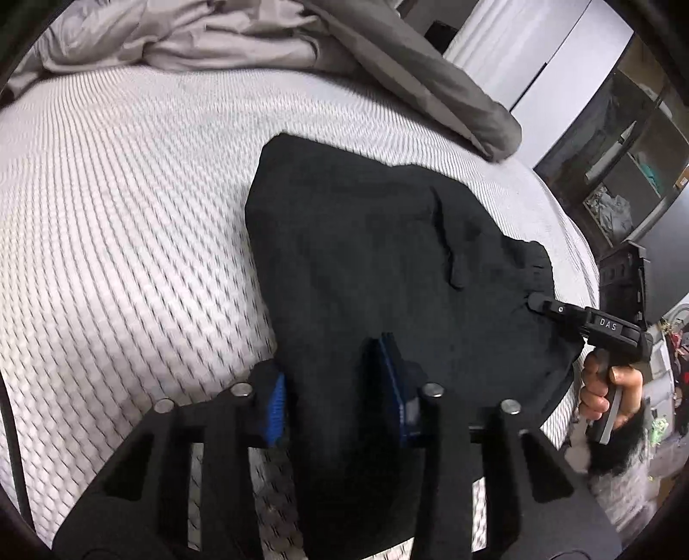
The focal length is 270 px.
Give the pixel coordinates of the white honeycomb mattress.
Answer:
(129, 224)

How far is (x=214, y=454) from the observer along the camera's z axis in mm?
52

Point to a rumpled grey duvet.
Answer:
[302,48]

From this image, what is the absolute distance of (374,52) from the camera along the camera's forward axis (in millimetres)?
400

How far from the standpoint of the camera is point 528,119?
138.9cm
